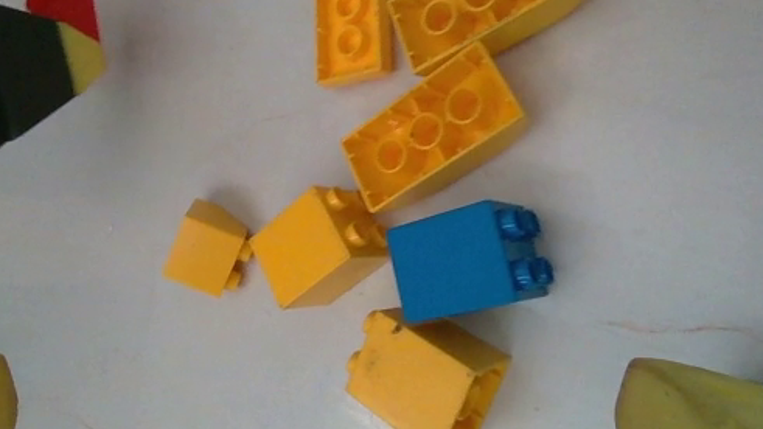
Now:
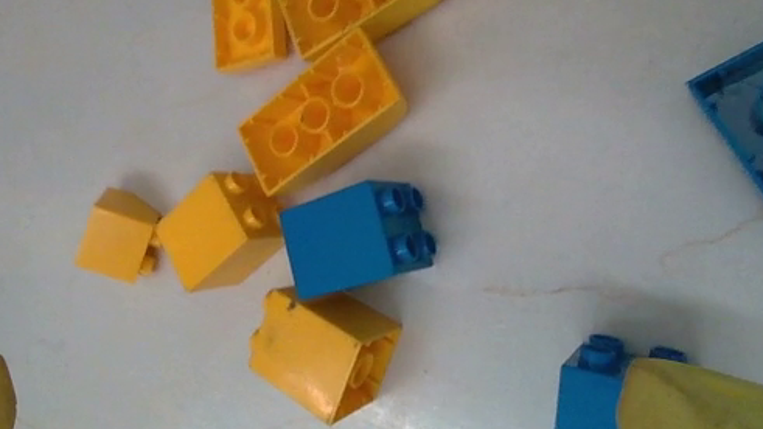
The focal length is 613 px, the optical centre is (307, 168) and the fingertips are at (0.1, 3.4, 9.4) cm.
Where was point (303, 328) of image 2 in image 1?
[409, 353]
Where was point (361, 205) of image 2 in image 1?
[478, 226]
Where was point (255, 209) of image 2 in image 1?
[357, 226]
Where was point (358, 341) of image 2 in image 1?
[471, 370]
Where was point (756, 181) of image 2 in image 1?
out of view
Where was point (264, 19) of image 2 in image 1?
[370, 33]
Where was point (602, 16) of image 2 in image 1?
[753, 34]
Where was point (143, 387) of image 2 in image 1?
[224, 405]
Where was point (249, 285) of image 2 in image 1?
[339, 305]
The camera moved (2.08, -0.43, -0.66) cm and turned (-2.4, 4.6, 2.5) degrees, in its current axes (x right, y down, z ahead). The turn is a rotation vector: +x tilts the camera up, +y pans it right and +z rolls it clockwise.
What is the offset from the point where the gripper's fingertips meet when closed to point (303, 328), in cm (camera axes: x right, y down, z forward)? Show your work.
Same point in image 1: (409, 353)
Lens distortion: small
With the camera's turn undone = (409, 353) rotated by (2.4, -4.6, -2.5) degrees = (365, 320)
Disparity in x = 365 - 303 = 62 px
Pixels from centre = 365 - 307 = 58 px
Depth = (focal length * move right - pixels from centre * move ahead) / disparity = (613 * 2.08 - 58 * (-0.66)) / 62 = (1275.04 - (-38.28)) / 62 = 1313.32 / 62 = 21.2 cm
Right of the camera = (x - centre x) * depth / focal length = (303 - 307) * 21.2 / 613 = -0.1 cm
Down from the camera = (y - centre y) * depth / focal length = (328 - 168) * 21.2 / 613 = 5.5 cm
From the fingertips = (right, down, depth) - fingertips = (-0.1, 5.5, 21.2) - (0.1, 3.4, 9.4) = (-0.2, 2.1, 11.8) cm
Between the fingers? no
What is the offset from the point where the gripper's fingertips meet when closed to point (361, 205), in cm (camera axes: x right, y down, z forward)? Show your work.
Same point in image 1: (478, 226)
Lens distortion: small
With the camera's turn undone = (478, 226) rotated by (2.4, -4.6, -2.5) degrees = (427, 193)
Disparity in x = 427 - 361 = 66 px
Pixels from centre = 427 - 307 = 120 px
Depth = (focal length * move right - pixels from centre * move ahead) / disparity = (613 * 2.08 - 120 * (-0.66)) / 66 = (1275.04 - (-79.2)) / 66 = 1354.24 / 66 = 20.5 cm
Right of the camera = (x - centre x) * depth / focal length = (361 - 307) * 20.5 / 613 = 1.8 cm
Down from the camera = (y - centre y) * depth / focal length = (205 - 168) * 20.5 / 613 = 1.2 cm
From the fingertips = (right, down, depth) - fingertips = (1.8, 1.2, 20.5) - (0.1, 3.4, 9.4) = (1.7, -2.2, 11.1) cm
Between the fingers? no
